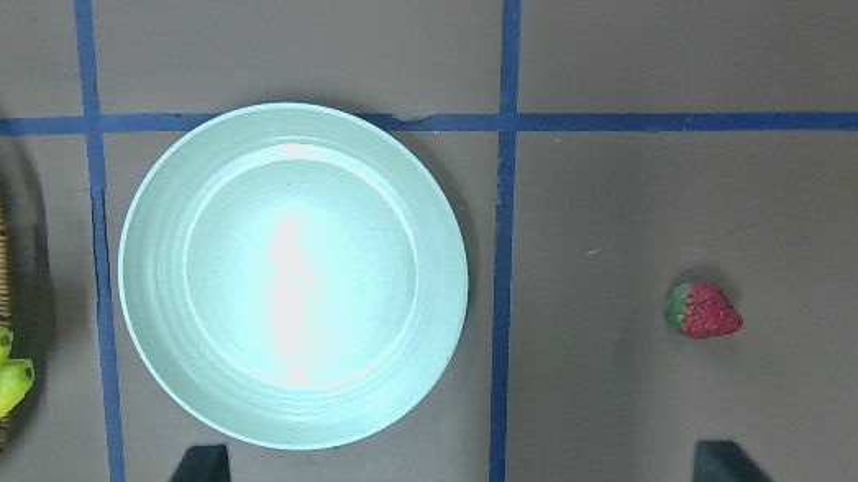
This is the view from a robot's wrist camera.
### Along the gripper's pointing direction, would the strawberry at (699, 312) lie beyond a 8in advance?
Yes

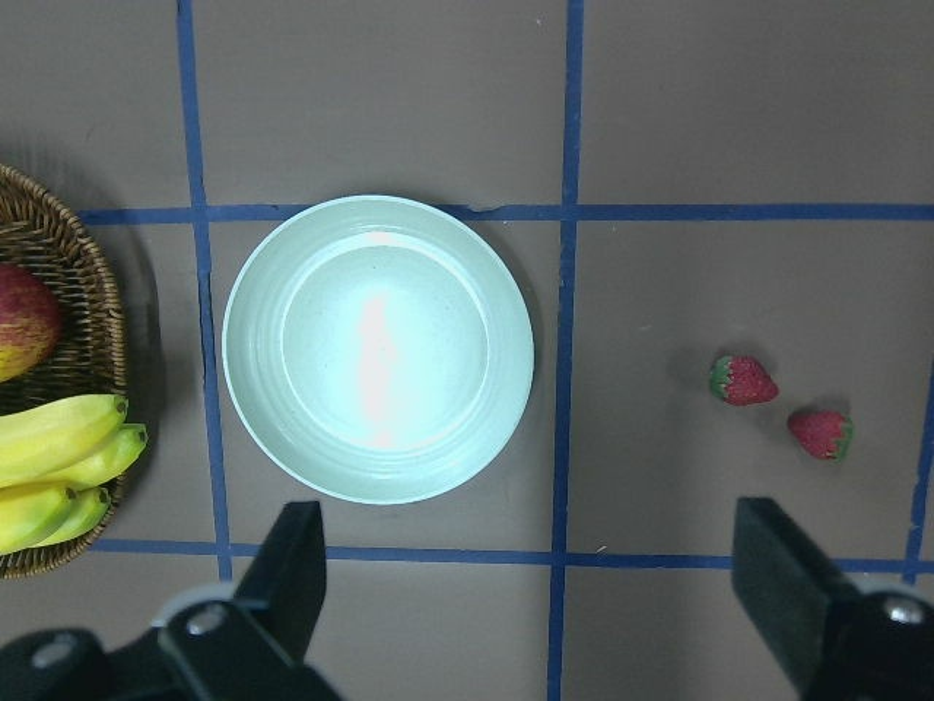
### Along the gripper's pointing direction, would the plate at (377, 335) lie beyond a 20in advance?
No

